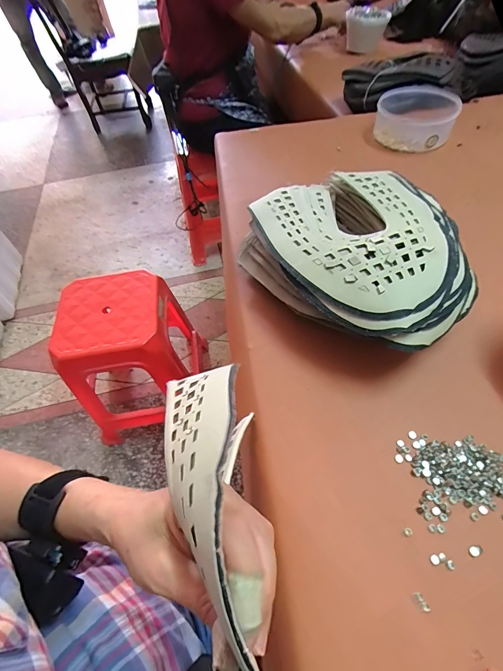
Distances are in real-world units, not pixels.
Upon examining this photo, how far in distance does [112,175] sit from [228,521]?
2387 millimetres

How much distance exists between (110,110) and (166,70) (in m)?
1.666

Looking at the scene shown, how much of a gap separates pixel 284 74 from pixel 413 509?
4.132ft

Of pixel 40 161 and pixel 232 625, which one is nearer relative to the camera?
pixel 232 625

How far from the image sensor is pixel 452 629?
247mm

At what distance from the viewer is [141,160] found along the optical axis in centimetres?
208.2

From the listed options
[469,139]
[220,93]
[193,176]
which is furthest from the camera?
[193,176]

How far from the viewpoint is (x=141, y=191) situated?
1850 millimetres

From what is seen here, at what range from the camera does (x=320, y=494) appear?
311 mm

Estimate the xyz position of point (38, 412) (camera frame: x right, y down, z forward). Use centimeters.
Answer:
(-81.1, 29.3, 128.4)

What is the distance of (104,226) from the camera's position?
1.878 metres

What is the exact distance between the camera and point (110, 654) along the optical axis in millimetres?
277

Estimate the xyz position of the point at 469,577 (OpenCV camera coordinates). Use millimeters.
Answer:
(171, 190, 263)

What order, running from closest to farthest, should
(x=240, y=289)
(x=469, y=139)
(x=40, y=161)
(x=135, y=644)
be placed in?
(x=135, y=644) → (x=240, y=289) → (x=469, y=139) → (x=40, y=161)

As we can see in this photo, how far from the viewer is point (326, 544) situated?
0.291 m

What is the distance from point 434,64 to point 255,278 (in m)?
0.641

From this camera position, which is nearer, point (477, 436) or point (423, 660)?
point (423, 660)

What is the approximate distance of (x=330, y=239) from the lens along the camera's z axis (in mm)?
361

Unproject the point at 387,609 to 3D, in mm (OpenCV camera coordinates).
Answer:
(106, 214, 263)

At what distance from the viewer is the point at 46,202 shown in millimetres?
2066

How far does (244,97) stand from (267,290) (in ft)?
3.109

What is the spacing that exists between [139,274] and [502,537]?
36.95 inches

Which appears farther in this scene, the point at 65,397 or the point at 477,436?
the point at 65,397
